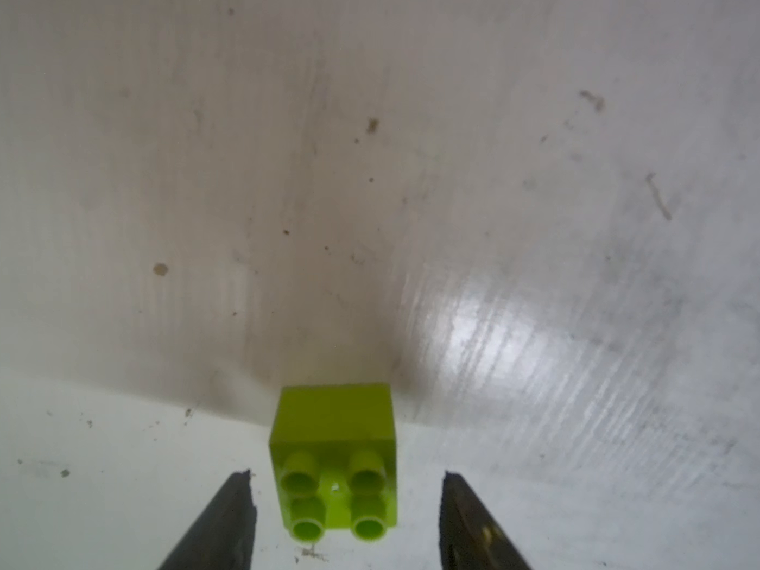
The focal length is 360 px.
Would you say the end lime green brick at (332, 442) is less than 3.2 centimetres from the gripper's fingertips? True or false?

True.

